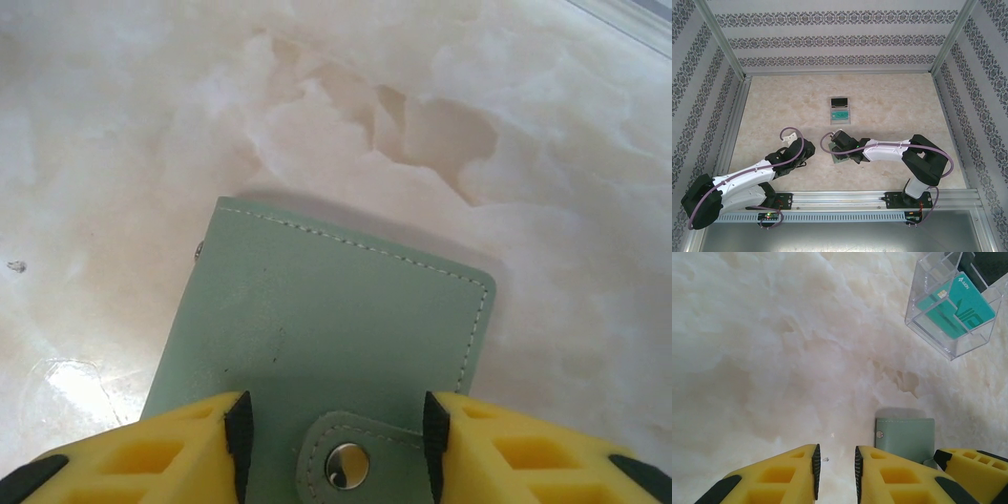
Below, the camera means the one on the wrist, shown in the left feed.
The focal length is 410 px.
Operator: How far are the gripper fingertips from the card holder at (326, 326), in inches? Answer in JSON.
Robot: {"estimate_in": 0.8}
